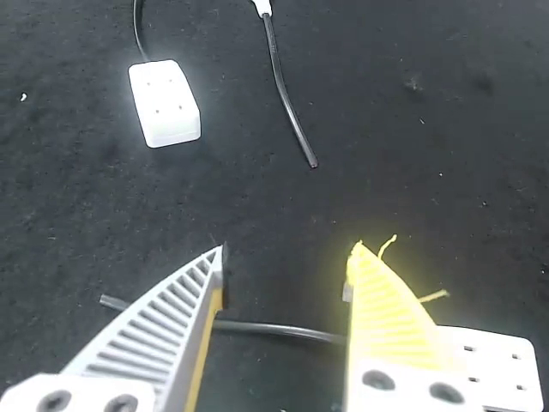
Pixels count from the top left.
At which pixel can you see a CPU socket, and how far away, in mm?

I don't see a CPU socket.

Point to the white outlet socket.

(489,370)

Let me know whether the surface at (205,229) is farther from the camera than 120 mm. Reply YES or NO.

YES

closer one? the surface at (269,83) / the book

I don't see a book.

